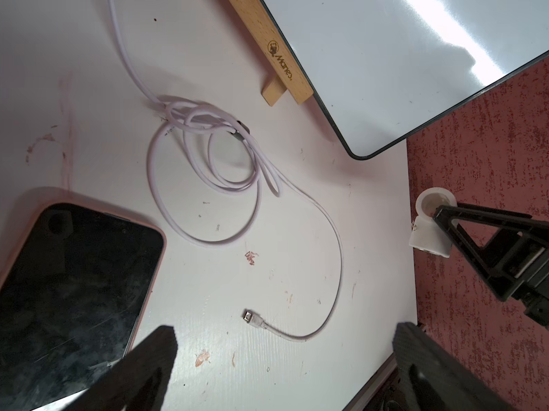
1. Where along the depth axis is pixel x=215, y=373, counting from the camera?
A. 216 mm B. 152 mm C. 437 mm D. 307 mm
A
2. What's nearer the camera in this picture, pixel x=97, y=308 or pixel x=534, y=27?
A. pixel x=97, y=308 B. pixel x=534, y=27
A
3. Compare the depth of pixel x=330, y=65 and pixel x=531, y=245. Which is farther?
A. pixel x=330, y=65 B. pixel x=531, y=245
A
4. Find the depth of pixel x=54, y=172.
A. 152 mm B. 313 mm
A
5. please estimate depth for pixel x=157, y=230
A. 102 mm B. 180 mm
B
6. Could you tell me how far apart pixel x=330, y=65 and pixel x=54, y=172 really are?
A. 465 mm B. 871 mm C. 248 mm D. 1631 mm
C
